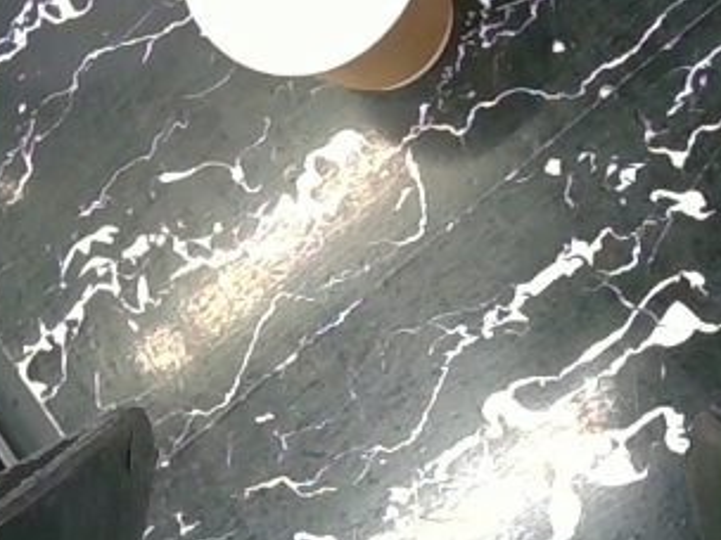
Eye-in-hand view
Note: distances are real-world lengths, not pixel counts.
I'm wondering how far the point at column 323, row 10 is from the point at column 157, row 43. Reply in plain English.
The distance is about 15.3 centimeters.
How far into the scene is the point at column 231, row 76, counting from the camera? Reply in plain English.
Estimated at 42.6 centimeters.
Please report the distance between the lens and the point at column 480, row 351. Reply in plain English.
About 38.3 centimeters from the camera.
